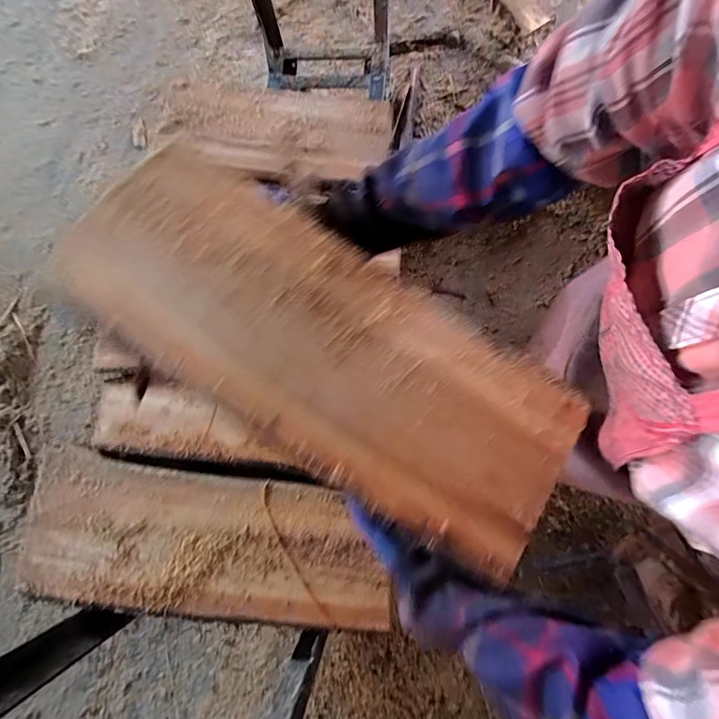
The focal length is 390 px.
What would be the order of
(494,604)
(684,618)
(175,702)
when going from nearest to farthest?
1. (494,604)
2. (684,618)
3. (175,702)

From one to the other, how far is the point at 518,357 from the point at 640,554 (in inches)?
38.14

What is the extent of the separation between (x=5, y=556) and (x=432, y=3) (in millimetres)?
2783

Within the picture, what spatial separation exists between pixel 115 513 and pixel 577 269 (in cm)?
150.1

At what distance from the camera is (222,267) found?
39.3 cm

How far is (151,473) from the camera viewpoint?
70.4 cm

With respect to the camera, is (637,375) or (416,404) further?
(416,404)

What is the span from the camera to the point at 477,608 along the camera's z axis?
325mm

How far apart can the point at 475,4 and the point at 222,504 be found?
2140mm

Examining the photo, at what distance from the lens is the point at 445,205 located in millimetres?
382

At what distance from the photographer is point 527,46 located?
1575 mm

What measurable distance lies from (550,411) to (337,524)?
0.435 metres

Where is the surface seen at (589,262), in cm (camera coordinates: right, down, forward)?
(81.1, -34.1, 136.8)

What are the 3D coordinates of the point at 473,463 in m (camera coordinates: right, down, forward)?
(0.105, 0.095, 0.355)

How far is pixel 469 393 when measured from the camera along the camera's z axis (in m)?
0.368

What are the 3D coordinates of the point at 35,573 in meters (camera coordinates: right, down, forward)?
(-0.577, 0.381, 0.689)

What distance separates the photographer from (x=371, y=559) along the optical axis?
2.119 feet

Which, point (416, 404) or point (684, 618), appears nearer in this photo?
point (416, 404)

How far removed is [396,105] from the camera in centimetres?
153.9

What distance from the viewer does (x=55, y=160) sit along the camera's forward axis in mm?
1740

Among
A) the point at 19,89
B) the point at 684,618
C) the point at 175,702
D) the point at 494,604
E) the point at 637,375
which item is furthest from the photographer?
the point at 19,89

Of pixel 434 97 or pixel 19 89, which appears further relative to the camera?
pixel 19 89

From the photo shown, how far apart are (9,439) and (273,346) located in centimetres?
172.7
